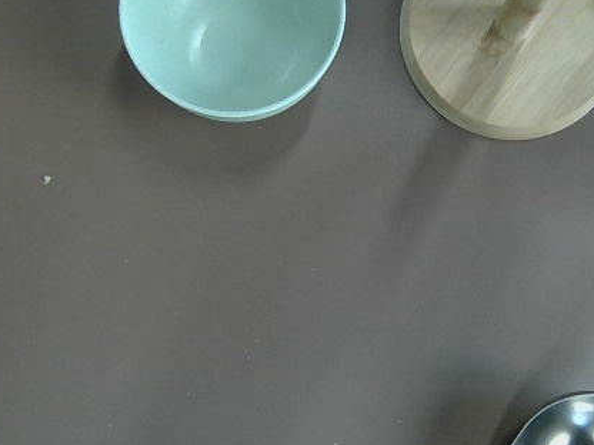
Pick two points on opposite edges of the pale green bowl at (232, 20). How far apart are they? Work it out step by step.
Real size ≈ 13.2 cm
Edge pixels: (120, 28), (343, 28)
Size in the image = 343 − 120 = 223 px
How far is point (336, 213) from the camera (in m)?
0.439
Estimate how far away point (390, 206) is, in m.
0.440
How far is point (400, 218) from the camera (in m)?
0.439
